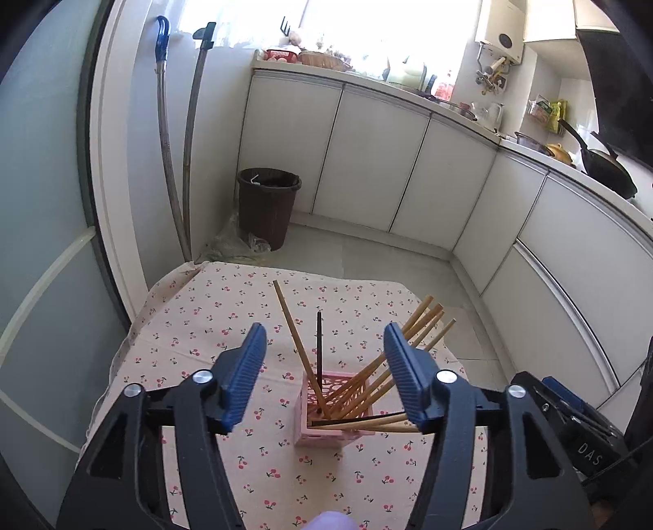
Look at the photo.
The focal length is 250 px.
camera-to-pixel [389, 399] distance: 350 millimeters.
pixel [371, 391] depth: 242 millimeters.
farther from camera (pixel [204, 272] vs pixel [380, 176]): Pixel [380, 176].
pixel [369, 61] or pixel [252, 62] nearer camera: Pixel [252, 62].
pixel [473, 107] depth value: 1116 millimeters.
